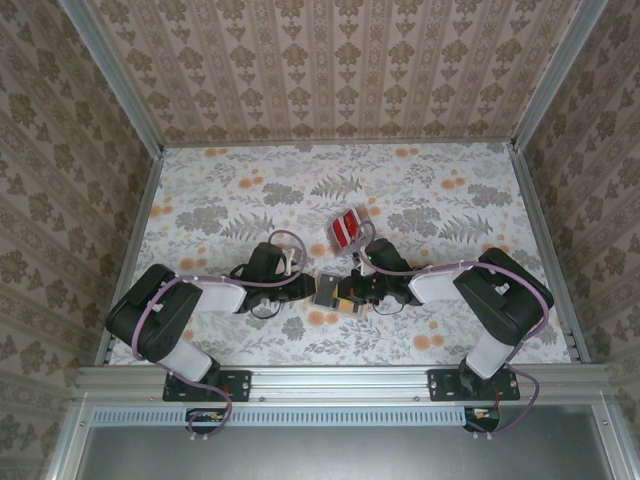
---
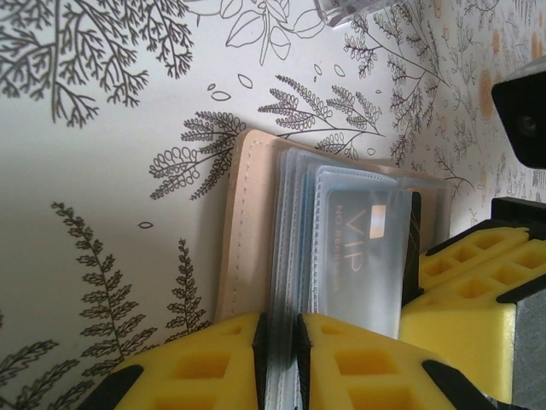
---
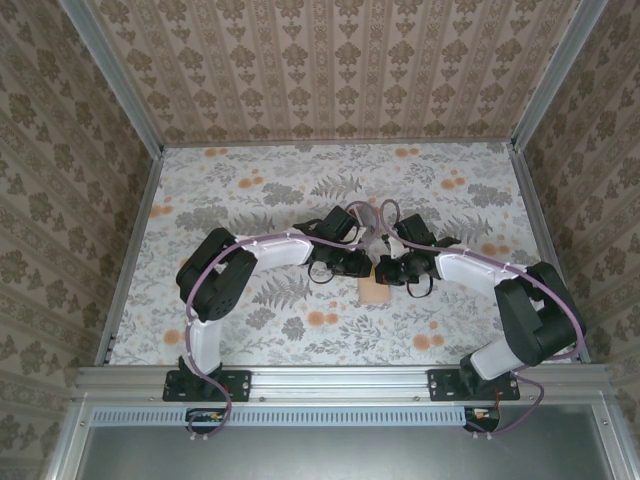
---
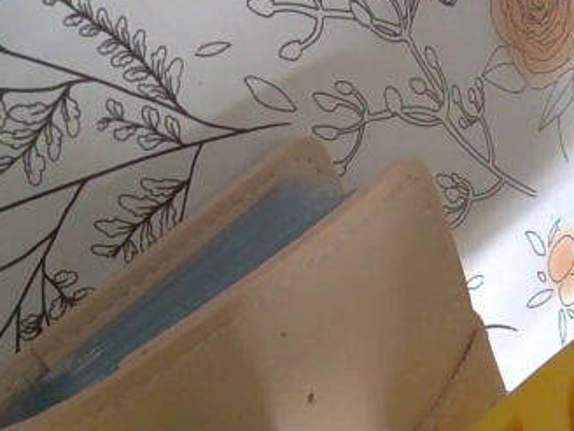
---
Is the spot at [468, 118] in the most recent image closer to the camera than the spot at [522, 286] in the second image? No
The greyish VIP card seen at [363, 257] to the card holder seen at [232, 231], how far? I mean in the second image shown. 0.043 m
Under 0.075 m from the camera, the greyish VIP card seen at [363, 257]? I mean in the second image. No
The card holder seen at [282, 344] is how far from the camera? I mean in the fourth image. 0.091 m
